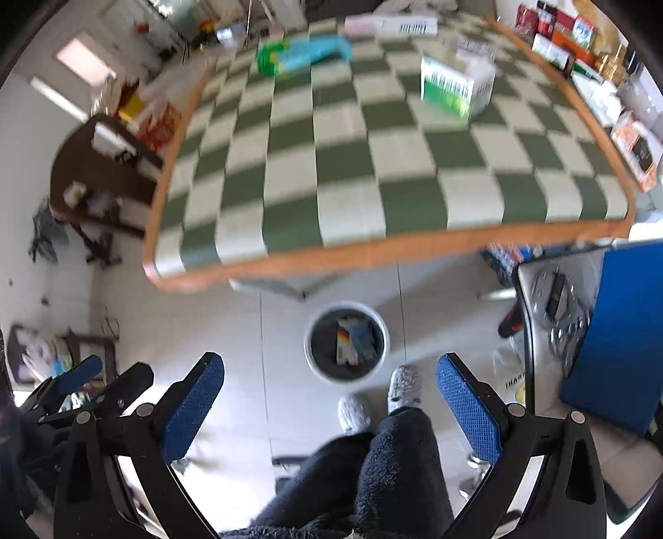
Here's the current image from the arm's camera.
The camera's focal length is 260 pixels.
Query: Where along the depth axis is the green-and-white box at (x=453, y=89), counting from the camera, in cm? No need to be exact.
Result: The green-and-white box at (x=453, y=89) sits about 24cm away.
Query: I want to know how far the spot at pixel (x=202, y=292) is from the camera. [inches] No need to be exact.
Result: Its depth is about 47in.
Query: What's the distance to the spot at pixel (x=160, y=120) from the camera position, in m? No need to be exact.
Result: Roughly 1.36m from the viewpoint.
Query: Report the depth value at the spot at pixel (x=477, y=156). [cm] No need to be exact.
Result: 26cm.
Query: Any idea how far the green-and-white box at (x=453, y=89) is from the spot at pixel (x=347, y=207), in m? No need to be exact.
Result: Looks like 0.23m.
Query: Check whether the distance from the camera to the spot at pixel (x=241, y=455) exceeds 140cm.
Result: no
